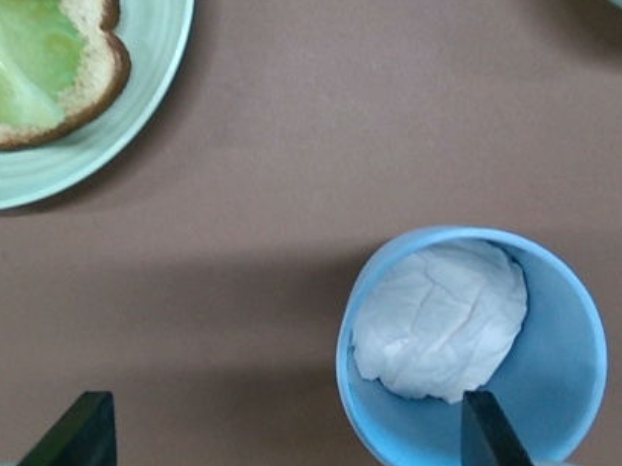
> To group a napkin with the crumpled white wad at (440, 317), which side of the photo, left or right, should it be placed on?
right
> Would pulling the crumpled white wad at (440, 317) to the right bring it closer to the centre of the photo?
no
